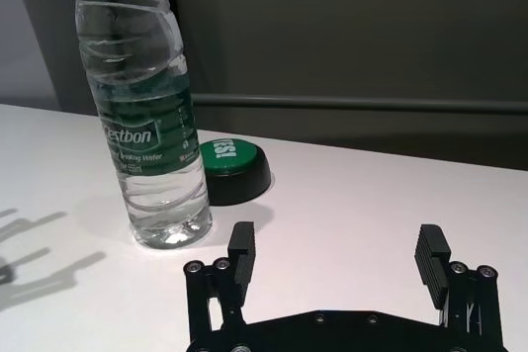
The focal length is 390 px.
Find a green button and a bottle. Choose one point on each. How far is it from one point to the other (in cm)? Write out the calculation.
Green button: pixel (225, 156), depth ≈ 35.3 cm
Bottle: pixel (129, 36), depth ≈ 21.6 cm
Gap across the image ≈ 6.2 cm
Depth gap = 35.3 − 21.6 = 13.7 cm
Total distance = √(gap across the image² + depth gap²) = √(6.2² + 13.7²) = 15.0 cm
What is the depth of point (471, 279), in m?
0.138
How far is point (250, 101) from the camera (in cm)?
73.0
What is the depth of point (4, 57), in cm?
55.2
